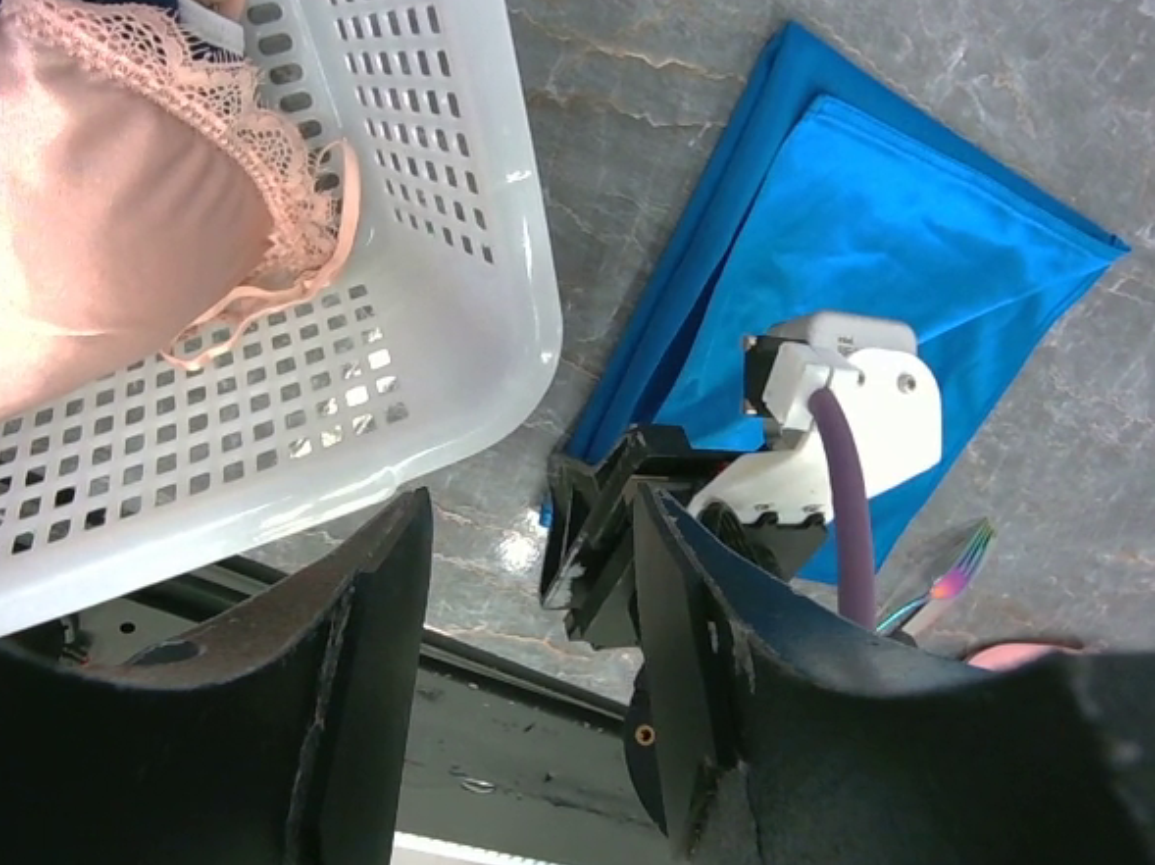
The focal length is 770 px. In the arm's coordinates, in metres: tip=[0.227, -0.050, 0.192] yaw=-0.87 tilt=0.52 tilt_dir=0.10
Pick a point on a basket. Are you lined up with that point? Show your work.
Basket: pixel (163, 469)
Where the gripper would land: (419, 309)
Error right in the image ~ -0.085 m
Error up in the image ~ -0.039 m
Image right, in the arm's axes = (cos(yaw), sin(yaw)) = (cos(-0.87), sin(-0.87)) = (0.645, -0.764)
Image up, in the arm's axes = (-sin(yaw), cos(yaw)) = (0.764, 0.645)
Move = error right * image right + error up * image up = -0.085 * (0.645, -0.764) + (-0.039) * (0.764, 0.645) = (-0.085, 0.040) m
Target = tip + move = (0.227, -0.050) + (-0.085, 0.040) = (0.142, -0.010) m
Length of the move = sqrt((-0.085)**2 + 0.040**2) = 0.094 m
Lined up (within 0.02 m)? 0.094 >= 0.02, so no
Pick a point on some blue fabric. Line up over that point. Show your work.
Blue fabric: pixel (848, 203)
Where the gripper would land: (419, 309)
Error right in the image ~ 0.210 m
Error up in the image ~ 0.012 m
Image right, in the arm's axes = (cos(yaw), sin(yaw)) = (cos(-0.87), sin(-0.87)) = (0.645, -0.764)
Image up, in the arm's axes = (-sin(yaw), cos(yaw)) = (0.764, 0.645)
Move = error right * image right + error up * image up = 0.210 * (0.645, -0.764) + 0.012 * (0.764, 0.645) = (0.145, -0.153) m
Target = tip + move = (0.227, -0.050) + (0.145, -0.153) = (0.372, -0.203) m
Length of the move = sqrt(0.145**2 + (-0.153)**2) = 0.211 m
Lined up already (within 0.02 m)? 0.211 >= 0.02, so no
